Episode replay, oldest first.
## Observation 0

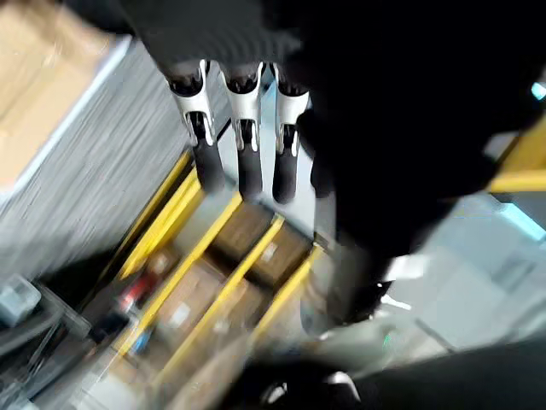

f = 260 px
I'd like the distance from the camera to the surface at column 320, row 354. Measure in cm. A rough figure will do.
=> 18
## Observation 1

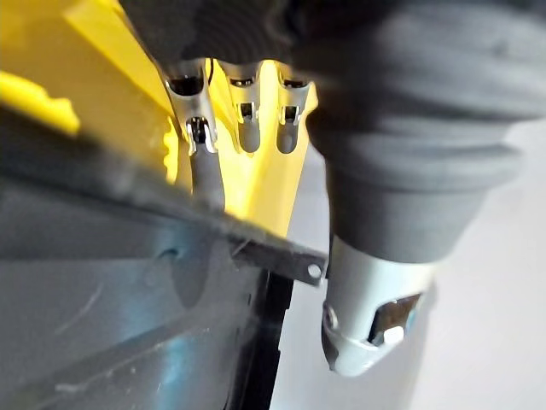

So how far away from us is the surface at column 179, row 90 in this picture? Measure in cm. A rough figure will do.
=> 11
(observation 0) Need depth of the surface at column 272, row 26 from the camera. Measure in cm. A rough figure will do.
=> 6
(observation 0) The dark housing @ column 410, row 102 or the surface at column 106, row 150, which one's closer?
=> dark housing @ column 410, row 102
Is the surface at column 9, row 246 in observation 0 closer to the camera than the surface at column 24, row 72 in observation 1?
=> No
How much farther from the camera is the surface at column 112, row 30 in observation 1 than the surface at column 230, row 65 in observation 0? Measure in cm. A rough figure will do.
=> 4
